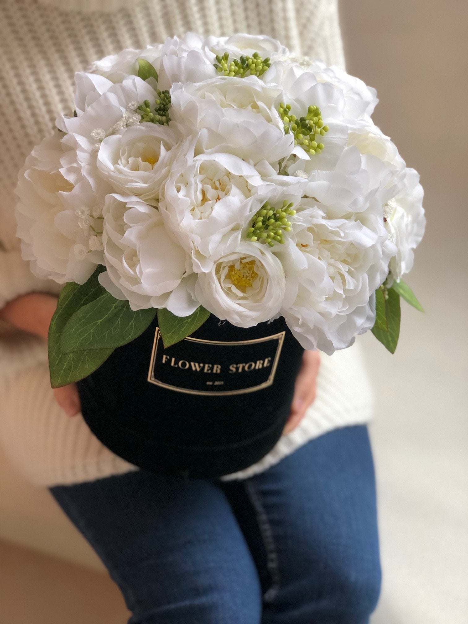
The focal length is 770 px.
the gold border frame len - 10.9 cm.
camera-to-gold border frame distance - 59.7 cm.
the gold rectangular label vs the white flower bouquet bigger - The white flower bouquet.
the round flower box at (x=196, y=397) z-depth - 64.9 cm.
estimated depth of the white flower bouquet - 48.5 cm.
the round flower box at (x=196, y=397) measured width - 18.6 cm.
